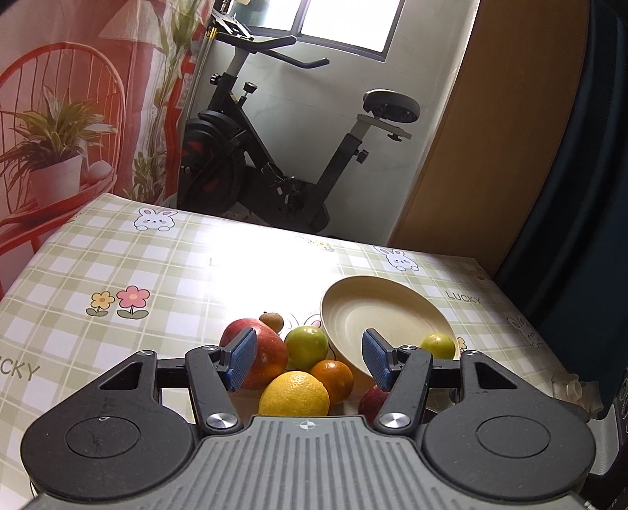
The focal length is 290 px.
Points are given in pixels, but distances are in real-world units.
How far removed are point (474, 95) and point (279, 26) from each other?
3.910ft

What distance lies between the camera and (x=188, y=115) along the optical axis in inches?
50.62

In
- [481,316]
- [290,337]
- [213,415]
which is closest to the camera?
[213,415]

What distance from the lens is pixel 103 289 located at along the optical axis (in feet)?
0.958

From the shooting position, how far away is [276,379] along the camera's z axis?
0.739ft

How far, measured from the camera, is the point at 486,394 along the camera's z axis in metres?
0.062

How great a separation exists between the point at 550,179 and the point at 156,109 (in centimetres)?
114.6

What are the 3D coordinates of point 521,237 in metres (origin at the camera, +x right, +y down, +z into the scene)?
(0.558, -0.073, 0.620)

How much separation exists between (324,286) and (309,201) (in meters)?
0.753

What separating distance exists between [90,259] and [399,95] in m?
0.885

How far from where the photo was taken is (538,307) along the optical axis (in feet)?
1.794

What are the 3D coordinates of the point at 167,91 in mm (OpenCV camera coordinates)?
(-471, -578, 776)

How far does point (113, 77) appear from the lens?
452 mm

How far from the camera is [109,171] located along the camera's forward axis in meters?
0.568

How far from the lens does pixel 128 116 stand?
57.7cm

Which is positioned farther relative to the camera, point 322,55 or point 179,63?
point 322,55

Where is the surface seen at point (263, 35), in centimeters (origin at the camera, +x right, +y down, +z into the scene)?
(-22.5, -114.9, 112.9)

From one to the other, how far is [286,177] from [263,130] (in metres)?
0.538

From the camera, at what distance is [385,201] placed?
140.0 cm

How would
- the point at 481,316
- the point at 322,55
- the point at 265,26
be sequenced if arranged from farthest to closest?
the point at 265,26
the point at 322,55
the point at 481,316

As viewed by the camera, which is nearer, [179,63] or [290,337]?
[290,337]

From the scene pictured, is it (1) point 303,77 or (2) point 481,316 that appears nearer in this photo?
(2) point 481,316

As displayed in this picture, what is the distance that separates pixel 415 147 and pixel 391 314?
3.619ft
